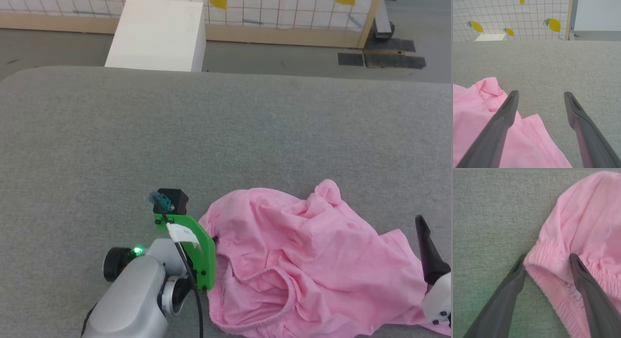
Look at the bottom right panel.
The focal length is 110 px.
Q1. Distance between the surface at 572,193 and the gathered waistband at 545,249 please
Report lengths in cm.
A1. 5.6 centimeters.

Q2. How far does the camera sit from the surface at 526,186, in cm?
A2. 9.8 centimeters.

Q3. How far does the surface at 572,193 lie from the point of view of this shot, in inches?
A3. 3.7 inches.

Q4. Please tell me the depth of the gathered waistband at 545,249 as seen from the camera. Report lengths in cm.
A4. 8.9 centimeters.

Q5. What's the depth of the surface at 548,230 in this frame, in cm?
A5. 9.1 centimeters.

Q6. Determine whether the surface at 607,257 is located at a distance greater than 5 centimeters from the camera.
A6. Yes.

